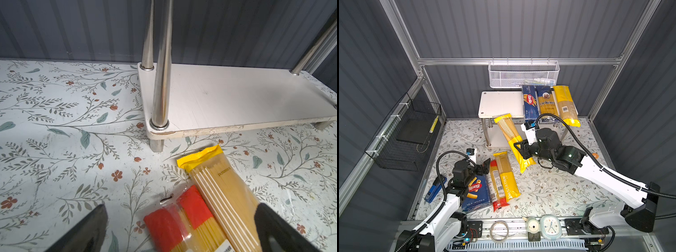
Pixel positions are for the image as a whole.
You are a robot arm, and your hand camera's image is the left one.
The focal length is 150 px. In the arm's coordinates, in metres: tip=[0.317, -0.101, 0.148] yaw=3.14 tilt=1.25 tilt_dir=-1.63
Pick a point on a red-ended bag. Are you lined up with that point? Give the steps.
Red-ended bag: at (170, 226)
Spot straight below the gripper: (164, 246)
Gap right in the picture ≈ 0.006 m
Gap up in the picture ≈ 0.017 m
Picture right, in the arm's axes = (cos(yaw), sin(yaw)) = (cos(3.14), sin(3.14)) = (-1.000, 0.002)
Picture up, in the arm's axes = (-sin(yaw), cos(yaw)) = (-0.002, -1.000)
Move = gap right · picture right + gap up · picture up = 0.006 · (-1.000, 0.002) + 0.017 · (-0.002, -1.000) = (-0.006, -0.017) m
Target = tip + move = (0.317, -0.101) + (-0.006, -0.017) = (0.311, -0.118) m
Distance to move = √((-0.006)² + (-0.017)²) = 0.018 m
Lined up (within 0.02 m)? 0.018 < 0.02, so yes
